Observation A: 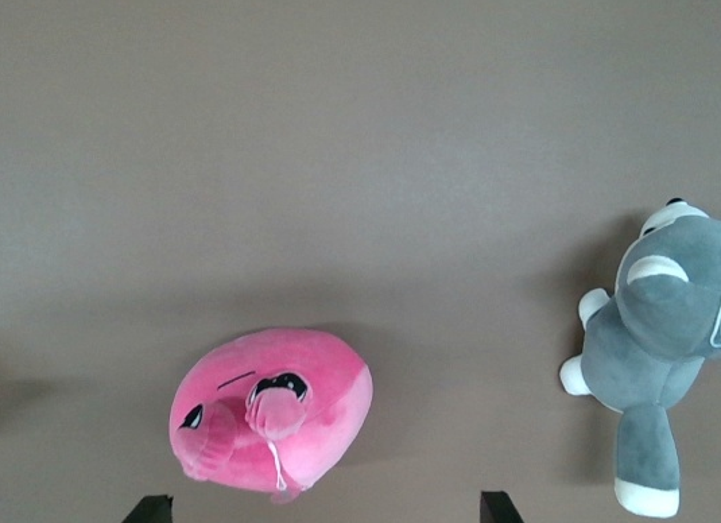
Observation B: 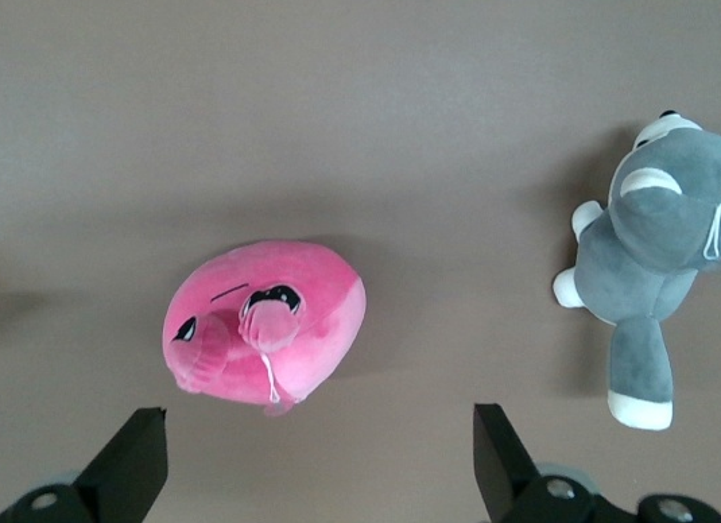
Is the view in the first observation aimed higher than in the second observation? Yes
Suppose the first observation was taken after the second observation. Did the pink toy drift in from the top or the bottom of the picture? The top
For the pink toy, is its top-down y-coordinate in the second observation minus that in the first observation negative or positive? Negative
